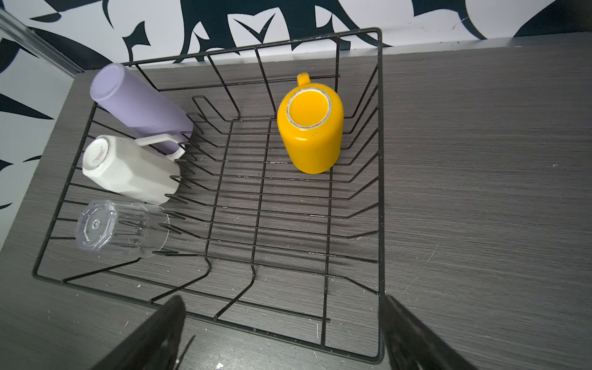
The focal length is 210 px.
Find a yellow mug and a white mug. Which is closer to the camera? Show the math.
Yellow mug: pixel (311, 107), depth: about 23.9 cm
White mug: pixel (128, 170), depth: about 28.2 cm
Comparison: 23.9 < 28.2
Answer: yellow mug
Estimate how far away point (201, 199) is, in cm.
37.0
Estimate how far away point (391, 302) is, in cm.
8.9
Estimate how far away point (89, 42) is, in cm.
50.0
